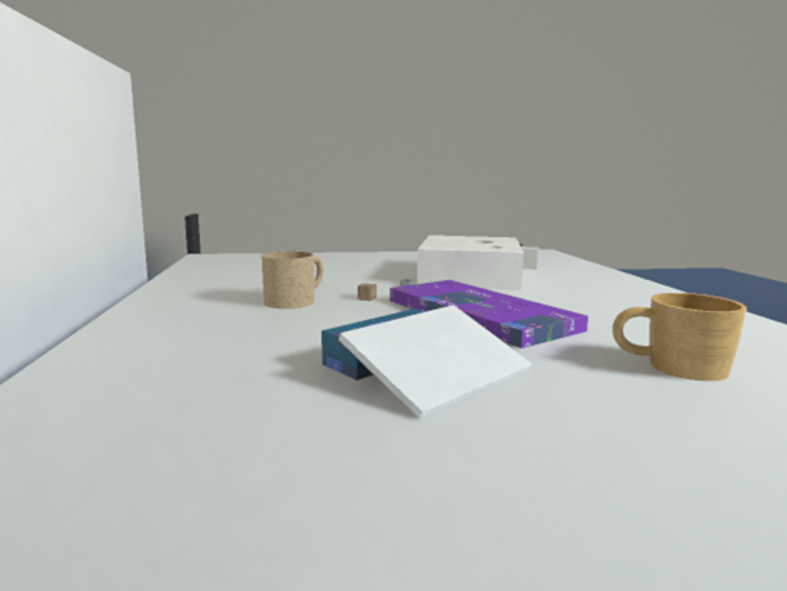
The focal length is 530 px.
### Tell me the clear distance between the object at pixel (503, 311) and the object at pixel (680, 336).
7.9 centimetres

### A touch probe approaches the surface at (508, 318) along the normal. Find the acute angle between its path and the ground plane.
89 degrees

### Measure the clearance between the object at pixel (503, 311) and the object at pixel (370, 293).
2.4 centimetres

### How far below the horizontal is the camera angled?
13 degrees

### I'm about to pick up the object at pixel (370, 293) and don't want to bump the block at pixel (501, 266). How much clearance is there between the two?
11.0 centimetres

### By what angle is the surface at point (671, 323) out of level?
87 degrees

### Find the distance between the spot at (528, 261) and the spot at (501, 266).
20.9 centimetres

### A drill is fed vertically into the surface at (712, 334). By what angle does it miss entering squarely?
87 degrees

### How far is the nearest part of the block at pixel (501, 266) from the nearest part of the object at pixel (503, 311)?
3.6 centimetres

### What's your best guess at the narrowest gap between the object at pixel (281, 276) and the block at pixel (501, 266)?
16.1 centimetres

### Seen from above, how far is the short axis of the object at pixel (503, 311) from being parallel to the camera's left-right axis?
35 degrees

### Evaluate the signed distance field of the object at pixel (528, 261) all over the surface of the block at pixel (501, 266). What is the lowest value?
1.2 centimetres

